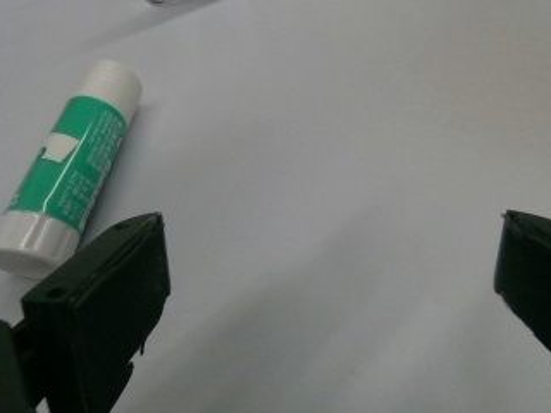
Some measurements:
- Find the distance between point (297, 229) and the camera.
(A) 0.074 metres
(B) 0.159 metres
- (B) 0.159 metres
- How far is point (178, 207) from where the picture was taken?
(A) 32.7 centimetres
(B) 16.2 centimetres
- (B) 16.2 centimetres
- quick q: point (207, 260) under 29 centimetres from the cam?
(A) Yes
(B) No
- (A) Yes
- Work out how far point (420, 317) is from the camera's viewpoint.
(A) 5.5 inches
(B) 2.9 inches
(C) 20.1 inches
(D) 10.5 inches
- (A) 5.5 inches
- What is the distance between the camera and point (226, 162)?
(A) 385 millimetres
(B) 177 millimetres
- (B) 177 millimetres
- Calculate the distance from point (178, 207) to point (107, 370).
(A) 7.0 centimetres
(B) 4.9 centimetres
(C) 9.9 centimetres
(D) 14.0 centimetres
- (C) 9.9 centimetres
